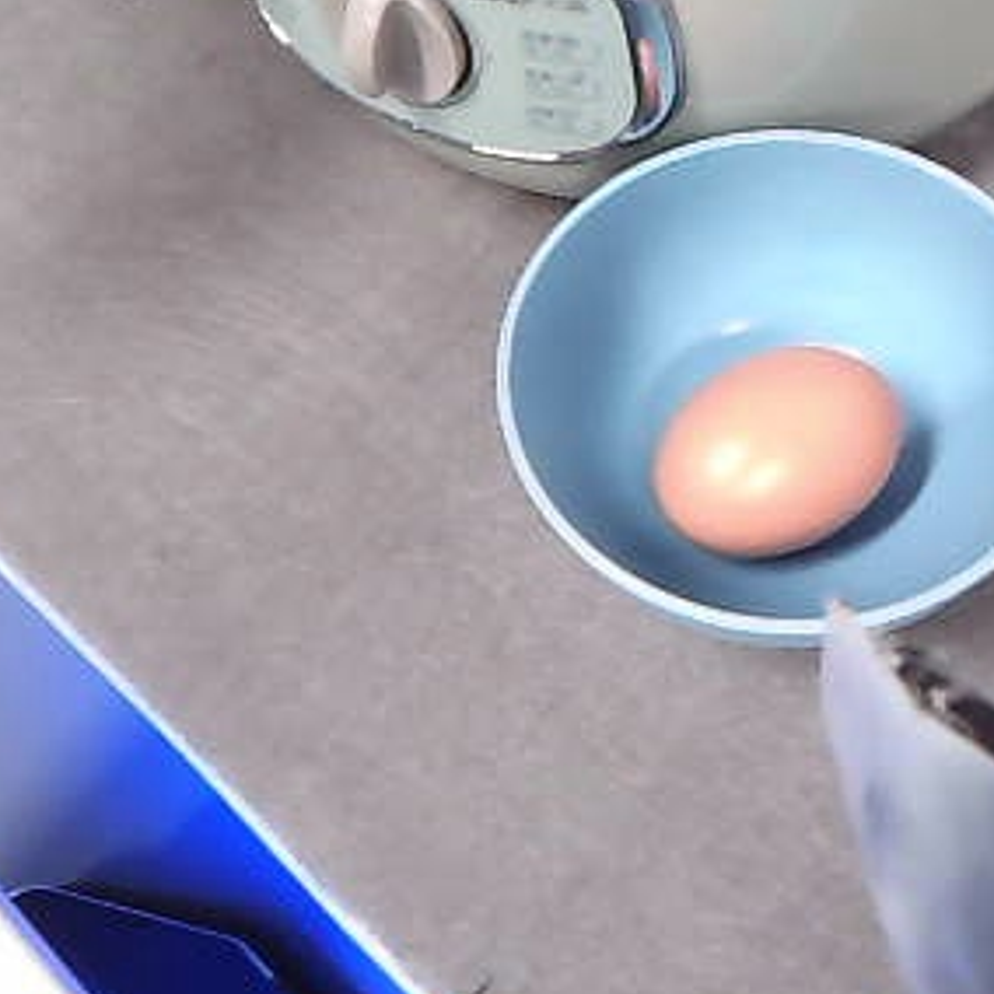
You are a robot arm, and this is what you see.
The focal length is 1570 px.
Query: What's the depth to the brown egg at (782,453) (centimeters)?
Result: 33.8 centimeters
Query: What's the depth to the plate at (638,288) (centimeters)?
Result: 37.3 centimeters
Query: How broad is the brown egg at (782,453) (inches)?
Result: 2.2 inches
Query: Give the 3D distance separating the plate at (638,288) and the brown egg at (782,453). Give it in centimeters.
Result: 5.7 centimeters
